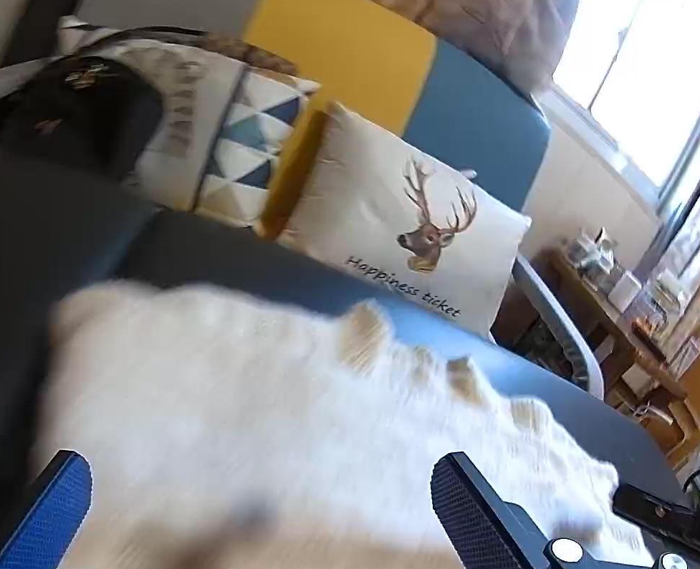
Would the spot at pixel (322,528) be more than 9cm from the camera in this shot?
yes
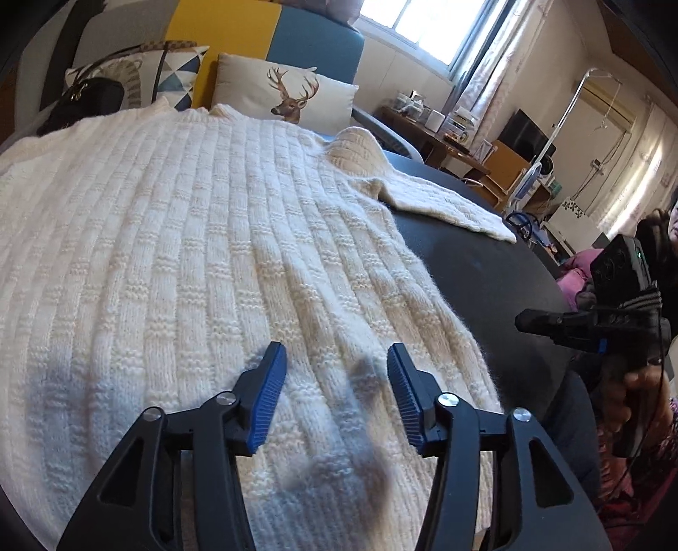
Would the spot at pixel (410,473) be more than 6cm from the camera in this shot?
yes
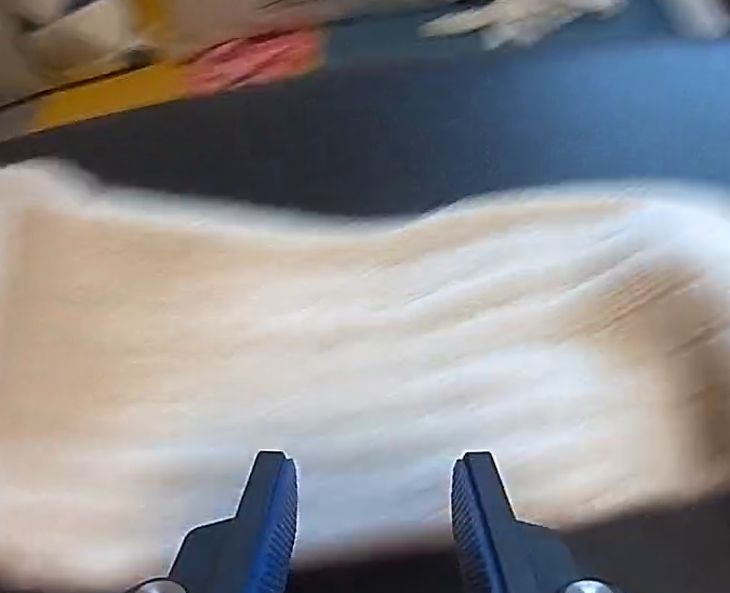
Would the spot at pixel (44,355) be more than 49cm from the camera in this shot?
no
